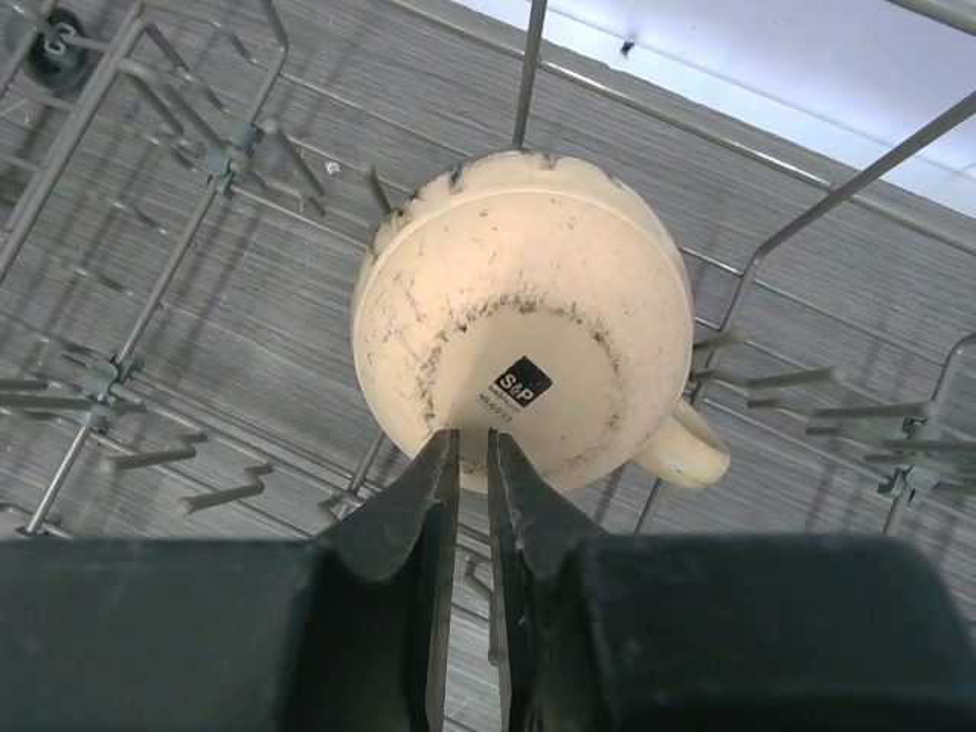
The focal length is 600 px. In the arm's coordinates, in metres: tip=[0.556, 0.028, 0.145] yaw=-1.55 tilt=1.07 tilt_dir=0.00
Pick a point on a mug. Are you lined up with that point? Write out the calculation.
Mug: pixel (523, 293)
Spot straight below the gripper: (470, 445)
Gap right in the image: about 0.012 m
Gap up in the image: about 0.034 m
Image right, in the arm's axes = (cos(yaw), sin(yaw)) = (cos(-1.55), sin(-1.55)) = (0.021, -1.000)
Image up, in the arm's axes = (-sin(yaw), cos(yaw)) = (1.000, 0.021)
Move = gap right * image right + gap up * image up = 0.012 * (0.021, -1.000) + 0.034 * (1.000, 0.021) = (0.034, -0.011) m
New position = tip + move = (0.556, 0.028) + (0.034, -0.011) = (0.590, 0.017) m
Length of the move = sqrt(0.034^2 + (-0.011)^2) = 0.036 m
Lined up (within 0.02 m)? 0.036 >= 0.02, so no
